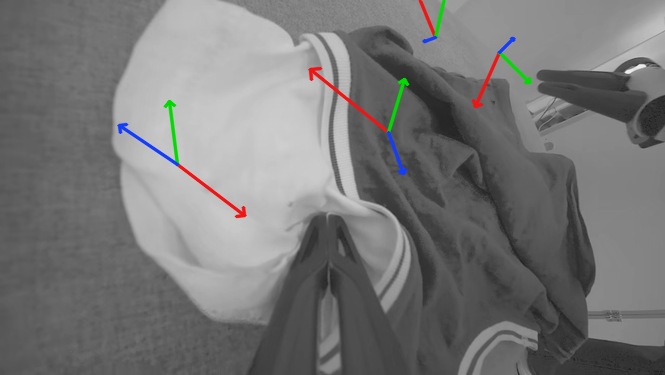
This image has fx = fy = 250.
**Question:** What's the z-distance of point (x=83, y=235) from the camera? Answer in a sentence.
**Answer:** The camera sees point (x=83, y=235) at a depth of 2.6 inches.

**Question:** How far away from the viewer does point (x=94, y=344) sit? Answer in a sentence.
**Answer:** The distance from the camera to point (x=94, y=344) is 2.6 inches.

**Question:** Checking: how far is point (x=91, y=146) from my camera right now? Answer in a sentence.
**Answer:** The distance between the camera and point (x=91, y=146) comes out to 2.8 inches.

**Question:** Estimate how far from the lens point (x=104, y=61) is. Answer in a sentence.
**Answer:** The camera depth at point (x=104, y=61) is 3.1 inches.

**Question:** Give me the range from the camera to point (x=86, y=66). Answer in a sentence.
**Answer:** In camera coordinates, point (x=86, y=66) has a depth of 3.0 inches.

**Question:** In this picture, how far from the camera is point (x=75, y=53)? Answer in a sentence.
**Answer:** Point (x=75, y=53) lies at roughly 2.9 inches from the camera.

